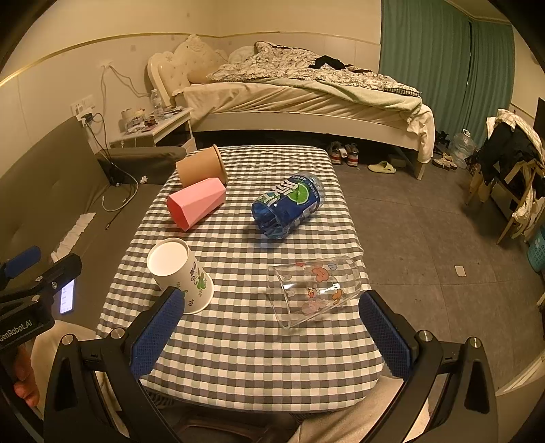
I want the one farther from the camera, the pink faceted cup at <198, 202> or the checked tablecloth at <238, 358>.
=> pink faceted cup
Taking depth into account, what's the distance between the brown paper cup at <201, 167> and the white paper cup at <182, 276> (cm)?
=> 23.3
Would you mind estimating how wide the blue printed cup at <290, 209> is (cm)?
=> 6.5
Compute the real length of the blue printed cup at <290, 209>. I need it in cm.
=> 12.3
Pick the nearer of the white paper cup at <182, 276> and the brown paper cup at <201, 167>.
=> white paper cup
